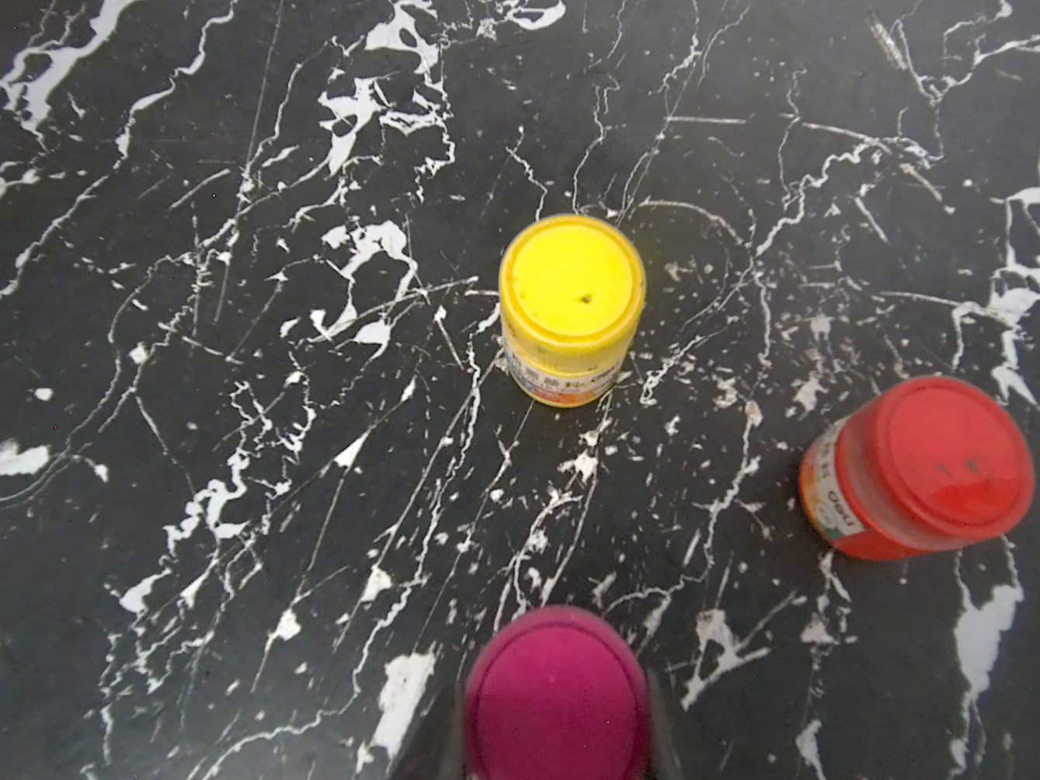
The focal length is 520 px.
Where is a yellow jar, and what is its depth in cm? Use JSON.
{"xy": [571, 265], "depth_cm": 11.6}
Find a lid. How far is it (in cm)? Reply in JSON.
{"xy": [555, 692], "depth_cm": 8.7}
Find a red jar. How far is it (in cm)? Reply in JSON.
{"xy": [918, 475], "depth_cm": 10.6}
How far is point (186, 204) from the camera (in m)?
0.155
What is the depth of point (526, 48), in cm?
18.3
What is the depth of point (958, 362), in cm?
15.5
